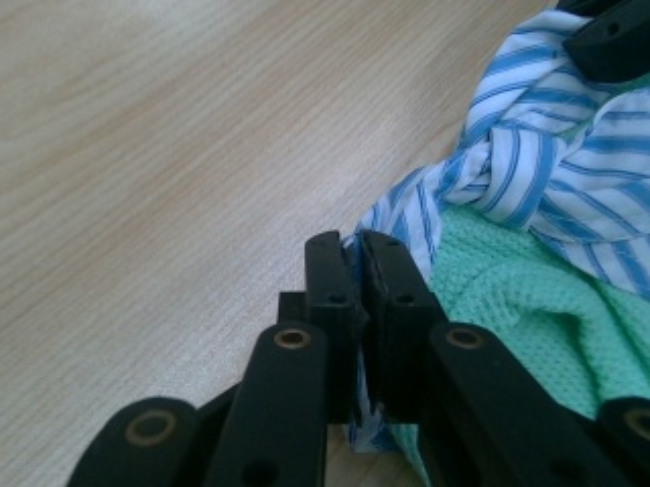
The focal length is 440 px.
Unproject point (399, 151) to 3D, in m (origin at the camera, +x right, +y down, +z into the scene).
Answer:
(0.023, -0.029, 0.142)

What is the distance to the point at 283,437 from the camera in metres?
0.052

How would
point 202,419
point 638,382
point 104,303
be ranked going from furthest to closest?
point 104,303 → point 638,382 → point 202,419

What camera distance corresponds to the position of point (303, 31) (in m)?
0.153

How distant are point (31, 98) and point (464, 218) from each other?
13.5 cm

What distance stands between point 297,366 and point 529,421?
31mm

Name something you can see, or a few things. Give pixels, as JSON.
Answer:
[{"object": "green mesh", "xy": [588, 335]}]

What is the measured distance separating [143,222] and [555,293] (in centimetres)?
10.8

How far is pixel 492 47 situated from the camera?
0.159m

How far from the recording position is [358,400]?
0.087 meters

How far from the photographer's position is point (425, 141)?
14.4 centimetres

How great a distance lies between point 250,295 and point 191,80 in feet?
0.244

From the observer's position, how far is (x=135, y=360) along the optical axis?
113 mm

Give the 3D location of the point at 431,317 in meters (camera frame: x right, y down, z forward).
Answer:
(0.018, 0.012, 0.074)

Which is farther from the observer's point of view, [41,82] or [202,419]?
[41,82]

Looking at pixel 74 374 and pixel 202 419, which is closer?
pixel 202 419

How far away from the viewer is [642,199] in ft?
0.382

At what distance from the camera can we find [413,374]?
0.077m
